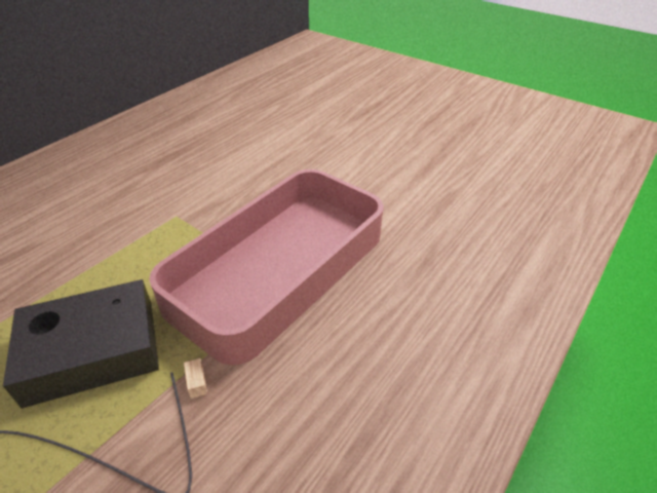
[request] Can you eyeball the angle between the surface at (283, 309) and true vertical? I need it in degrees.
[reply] About 0 degrees
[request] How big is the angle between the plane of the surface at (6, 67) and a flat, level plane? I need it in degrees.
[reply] About 90 degrees
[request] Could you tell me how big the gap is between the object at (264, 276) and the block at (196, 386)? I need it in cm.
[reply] About 1.9 cm
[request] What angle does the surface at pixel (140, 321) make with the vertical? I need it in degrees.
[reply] About 90 degrees
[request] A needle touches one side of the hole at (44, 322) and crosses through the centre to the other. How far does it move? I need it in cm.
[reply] About 3.9 cm
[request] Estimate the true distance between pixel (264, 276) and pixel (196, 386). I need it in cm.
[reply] About 21.5 cm
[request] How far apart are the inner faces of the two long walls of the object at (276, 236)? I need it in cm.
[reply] About 17.3 cm
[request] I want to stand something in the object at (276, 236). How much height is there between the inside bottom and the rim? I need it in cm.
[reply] About 5.9 cm
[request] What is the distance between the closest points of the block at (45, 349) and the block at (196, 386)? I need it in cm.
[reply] About 3.8 cm
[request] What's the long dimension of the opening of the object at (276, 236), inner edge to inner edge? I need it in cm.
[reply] About 35.6 cm
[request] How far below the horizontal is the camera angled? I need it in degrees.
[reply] About 43 degrees
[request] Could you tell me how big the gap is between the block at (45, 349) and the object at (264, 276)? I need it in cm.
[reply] About 1.1 cm
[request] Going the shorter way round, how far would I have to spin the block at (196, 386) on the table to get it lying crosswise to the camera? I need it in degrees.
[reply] About 71 degrees
